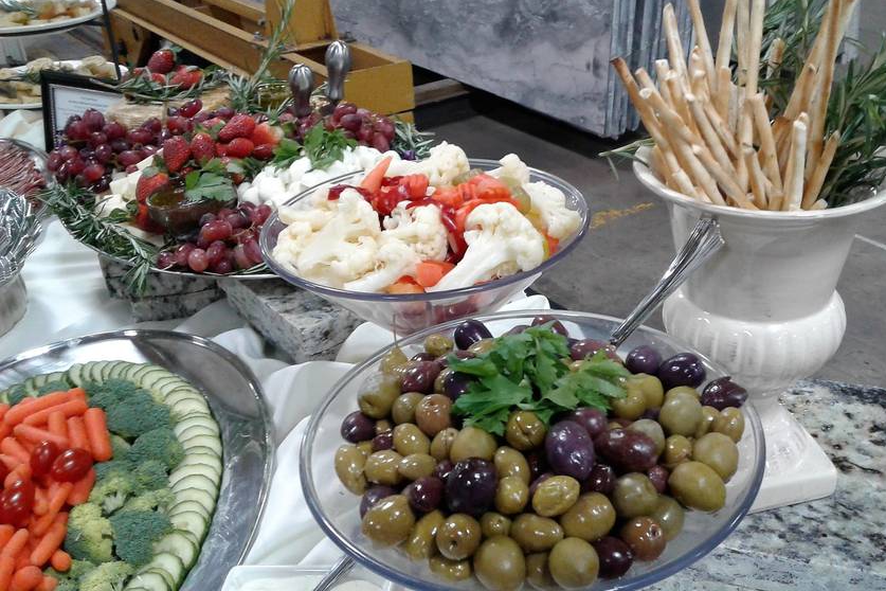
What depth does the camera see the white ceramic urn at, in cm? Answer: Estimated at 98.5 centimetres.
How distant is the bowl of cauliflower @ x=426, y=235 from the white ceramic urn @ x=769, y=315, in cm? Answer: Roughly 31.7 centimetres.
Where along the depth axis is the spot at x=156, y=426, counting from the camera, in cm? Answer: 115.0 centimetres or so.
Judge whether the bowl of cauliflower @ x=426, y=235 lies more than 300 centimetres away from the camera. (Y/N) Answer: N
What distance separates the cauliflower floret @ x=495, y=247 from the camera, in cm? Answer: Depth: 110.9 centimetres.
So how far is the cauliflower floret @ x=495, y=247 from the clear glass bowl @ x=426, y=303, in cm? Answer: ~7.9 centimetres
